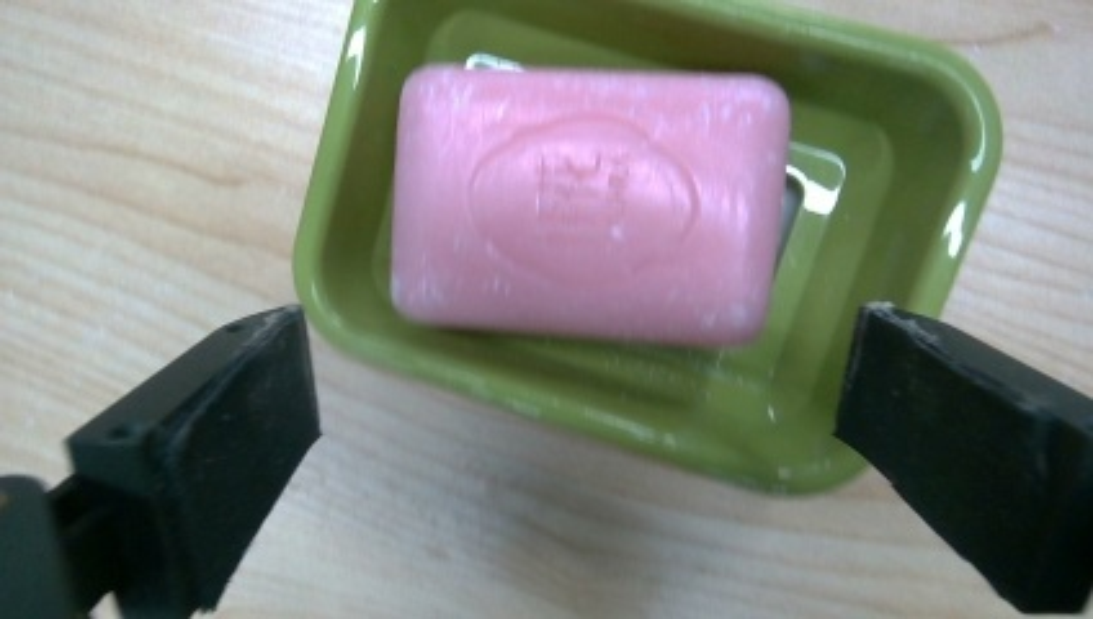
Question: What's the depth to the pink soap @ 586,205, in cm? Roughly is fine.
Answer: 10 centimeters

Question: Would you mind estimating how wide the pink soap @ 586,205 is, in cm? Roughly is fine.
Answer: 5 centimeters

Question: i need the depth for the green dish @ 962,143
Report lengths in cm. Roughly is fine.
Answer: 10 centimeters

